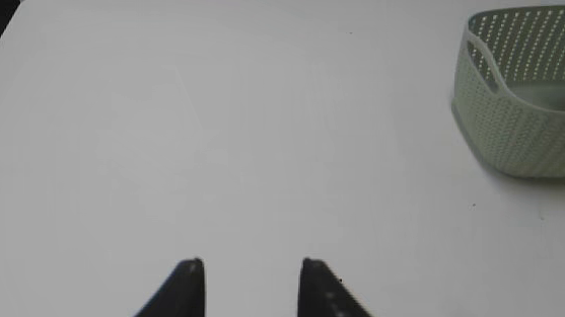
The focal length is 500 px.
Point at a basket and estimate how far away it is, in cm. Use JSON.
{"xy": [514, 129], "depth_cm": 39.5}
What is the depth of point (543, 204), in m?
0.421
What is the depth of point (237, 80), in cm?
54.3
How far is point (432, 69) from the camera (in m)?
0.549
